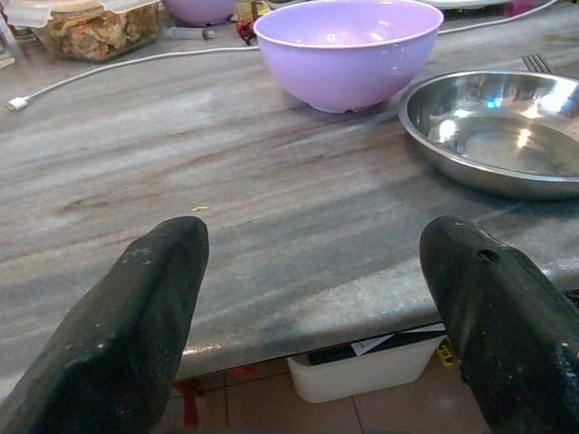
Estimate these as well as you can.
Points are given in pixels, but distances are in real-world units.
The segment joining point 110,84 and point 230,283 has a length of 32.2 cm.
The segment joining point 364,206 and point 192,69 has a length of 29.5 cm.
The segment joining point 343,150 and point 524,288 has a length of 19.9 cm.
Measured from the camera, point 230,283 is 17.6 cm away.
